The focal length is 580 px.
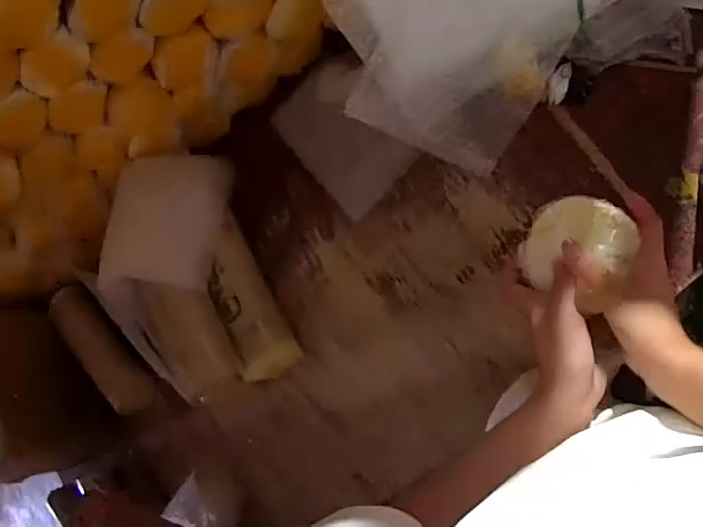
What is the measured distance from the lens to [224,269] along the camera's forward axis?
2.474 ft

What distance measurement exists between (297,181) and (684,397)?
0.59 meters

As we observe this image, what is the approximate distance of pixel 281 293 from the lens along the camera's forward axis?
2.693 ft

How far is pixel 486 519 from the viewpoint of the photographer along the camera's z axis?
1.034 ft

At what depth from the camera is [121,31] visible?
0.60 m

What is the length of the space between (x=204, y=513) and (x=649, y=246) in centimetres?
62.9

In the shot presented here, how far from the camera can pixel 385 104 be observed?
61.1 centimetres

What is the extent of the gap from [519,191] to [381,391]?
0.31 meters

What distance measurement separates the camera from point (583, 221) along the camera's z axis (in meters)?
0.40

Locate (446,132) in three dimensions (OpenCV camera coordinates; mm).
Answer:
(107, -148, 630)

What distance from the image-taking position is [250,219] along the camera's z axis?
2.766 ft

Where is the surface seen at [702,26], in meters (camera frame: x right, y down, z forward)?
(0.426, -0.289, 0.566)

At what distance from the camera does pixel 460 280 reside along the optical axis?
0.69 meters

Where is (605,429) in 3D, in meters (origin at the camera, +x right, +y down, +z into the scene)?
(0.168, 0.123, 0.364)

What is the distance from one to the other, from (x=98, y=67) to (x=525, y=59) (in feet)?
1.70

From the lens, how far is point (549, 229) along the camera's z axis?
41.4 cm
